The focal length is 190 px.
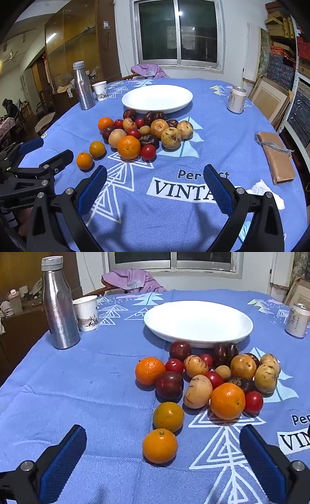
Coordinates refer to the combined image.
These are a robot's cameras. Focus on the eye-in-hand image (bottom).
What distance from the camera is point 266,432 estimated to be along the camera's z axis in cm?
20.4

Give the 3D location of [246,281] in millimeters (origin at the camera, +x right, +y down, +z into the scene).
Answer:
(787, -843, 1326)

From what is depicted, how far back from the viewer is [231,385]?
22.1 cm

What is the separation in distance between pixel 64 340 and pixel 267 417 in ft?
1.410

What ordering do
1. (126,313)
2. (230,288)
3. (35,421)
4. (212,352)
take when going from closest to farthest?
(35,421) → (212,352) → (126,313) → (230,288)

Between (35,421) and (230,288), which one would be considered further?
(230,288)

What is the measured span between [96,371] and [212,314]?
1.139ft

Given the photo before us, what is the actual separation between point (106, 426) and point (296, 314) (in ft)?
1.698

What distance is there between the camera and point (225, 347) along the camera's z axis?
0.300 meters

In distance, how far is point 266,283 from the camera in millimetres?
1307

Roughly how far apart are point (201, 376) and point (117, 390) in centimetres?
13.1

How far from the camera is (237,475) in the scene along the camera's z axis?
0.541 ft

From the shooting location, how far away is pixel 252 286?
134.4cm

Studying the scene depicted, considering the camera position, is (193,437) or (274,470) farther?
(193,437)

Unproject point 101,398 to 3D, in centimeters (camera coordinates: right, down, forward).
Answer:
(-8.1, 3.2, 27.5)

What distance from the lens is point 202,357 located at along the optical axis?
306mm

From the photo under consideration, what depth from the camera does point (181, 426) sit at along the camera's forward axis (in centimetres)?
21.6
